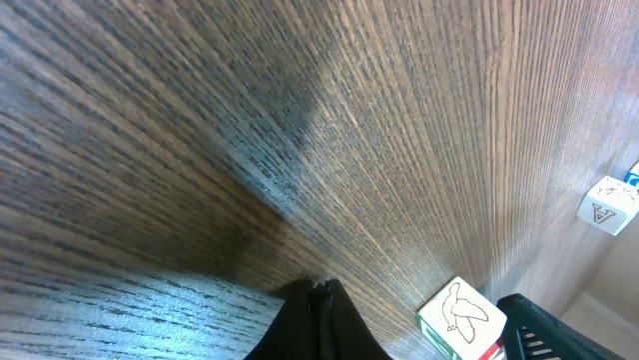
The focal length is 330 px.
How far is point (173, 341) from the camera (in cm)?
7.8
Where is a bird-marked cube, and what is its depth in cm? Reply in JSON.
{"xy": [609, 209], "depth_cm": 25.6}
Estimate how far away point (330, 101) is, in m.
0.069
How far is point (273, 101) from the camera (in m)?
0.061
